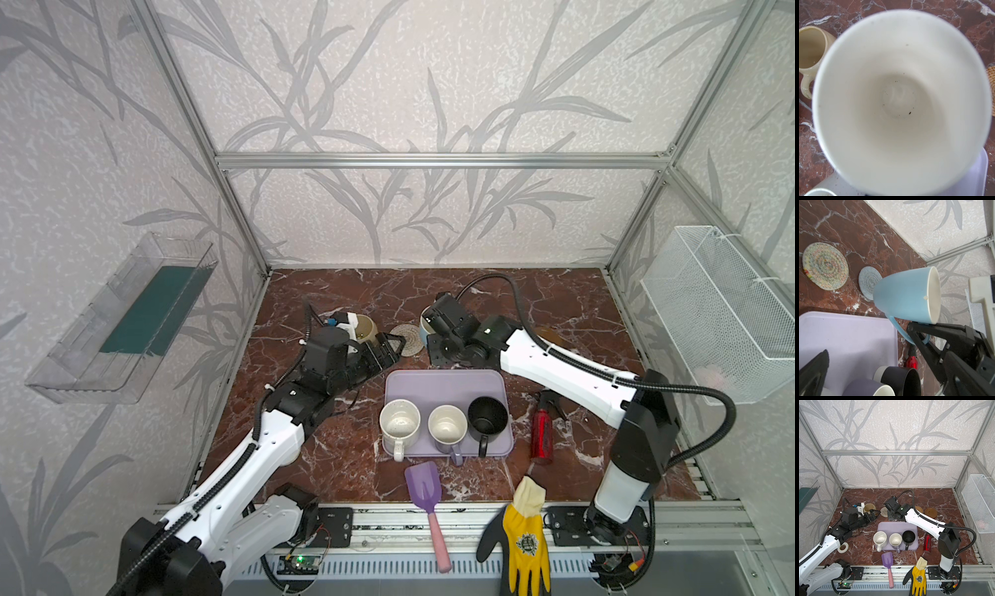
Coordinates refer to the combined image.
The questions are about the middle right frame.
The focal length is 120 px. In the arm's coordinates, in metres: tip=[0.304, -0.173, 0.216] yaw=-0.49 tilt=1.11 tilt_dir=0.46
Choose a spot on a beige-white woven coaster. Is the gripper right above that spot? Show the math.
Beige-white woven coaster: at (825, 266)
Going straight down, the gripper lands at: (799, 347)
Offset right in the image ≈ 0.016 m
Offset up in the image ≈ 0.161 m
Image right, in the arm's axes = (cos(yaw), sin(yaw)) = (cos(-0.49), sin(-0.49)) = (0.882, -0.471)
Image up, in the arm's axes = (-sin(yaw), cos(yaw)) = (0.471, 0.882)
Move = offset right × image right + offset up × image up = 0.016 × (0.882, -0.471) + 0.161 × (0.471, 0.882) = (0.090, 0.134) m
New position = tip + move = (0.304, -0.173) + (0.090, 0.134) = (0.394, -0.039) m
Length of the move = √(0.090² + 0.134²) = 0.161 m
Lined up (within 0.02 m)? 0.161 ≥ 0.02, so no
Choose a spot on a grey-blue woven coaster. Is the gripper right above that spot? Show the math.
Grey-blue woven coaster: at (868, 277)
Going straight down, the gripper lands at: (799, 347)
Offset right in the image ≈ 0.146 m
Offset up in the image ≈ 0.180 m
Image right, in the arm's axes = (cos(yaw), sin(yaw)) = (cos(-0.49), sin(-0.49)) = (0.882, -0.471)
Image up, in the arm's axes = (-sin(yaw), cos(yaw)) = (0.471, 0.882)
Move = offset right × image right + offset up × image up = 0.146 × (0.882, -0.471) + 0.180 × (0.471, 0.882) = (0.214, 0.090) m
New position = tip + move = (0.304, -0.173) + (0.214, 0.090) = (0.518, -0.083) m
Length of the move = √(0.214² + 0.090²) = 0.232 m
Lined up (within 0.02 m)? 0.232 ≥ 0.02, so no
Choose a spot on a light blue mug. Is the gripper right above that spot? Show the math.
Light blue mug: at (906, 294)
Going straight down, the gripper lands at: (799, 347)
Offset right in the image ≈ 0.064 m
Offset up in the image ≈ 0.068 m
Image right, in the arm's axes = (cos(yaw), sin(yaw)) = (cos(-0.49), sin(-0.49)) = (0.882, -0.471)
Image up, in the arm's axes = (-sin(yaw), cos(yaw)) = (0.471, 0.882)
Move = offset right × image right + offset up × image up = 0.064 × (0.882, -0.471) + 0.068 × (0.471, 0.882) = (0.088, 0.030) m
New position = tip + move = (0.304, -0.173) + (0.088, 0.030) = (0.392, -0.143) m
Length of the move = √(0.088² + 0.030²) = 0.093 m
Lined up (within 0.02 m)? 0.093 ≥ 0.02, so no
